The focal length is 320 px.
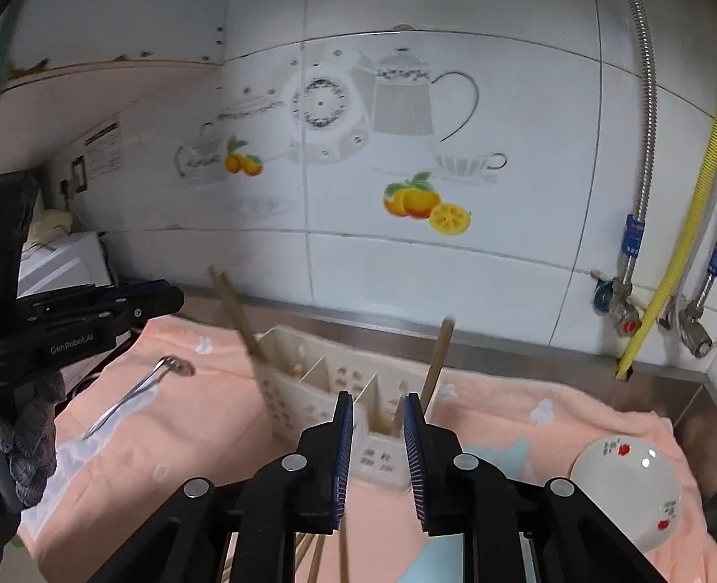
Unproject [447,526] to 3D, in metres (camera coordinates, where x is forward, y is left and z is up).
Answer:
(0.059, -0.021, -0.056)

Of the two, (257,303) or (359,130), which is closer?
(359,130)

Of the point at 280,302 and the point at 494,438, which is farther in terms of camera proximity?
the point at 280,302

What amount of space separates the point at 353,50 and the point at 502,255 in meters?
0.289

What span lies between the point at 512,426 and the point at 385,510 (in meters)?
0.211

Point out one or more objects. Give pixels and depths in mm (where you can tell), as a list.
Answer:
- cream slotted utensil holder [318,385]
- metal spoon [106,415]: 371 mm
- small white plate [631,489]

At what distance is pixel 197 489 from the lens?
61 mm

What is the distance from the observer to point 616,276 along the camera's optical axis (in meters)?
0.290

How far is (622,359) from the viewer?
0.317 m

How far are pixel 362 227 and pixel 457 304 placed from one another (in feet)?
0.491

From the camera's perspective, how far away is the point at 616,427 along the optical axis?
30.3 centimetres

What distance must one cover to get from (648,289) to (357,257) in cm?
37.9

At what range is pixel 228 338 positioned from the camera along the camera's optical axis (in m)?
0.499

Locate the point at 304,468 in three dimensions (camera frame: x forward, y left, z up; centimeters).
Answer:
(7.2, 1.4, -4.5)

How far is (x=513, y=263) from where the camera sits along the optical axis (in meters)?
0.336

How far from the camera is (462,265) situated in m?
0.359

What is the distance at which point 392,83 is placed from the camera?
11.48 inches
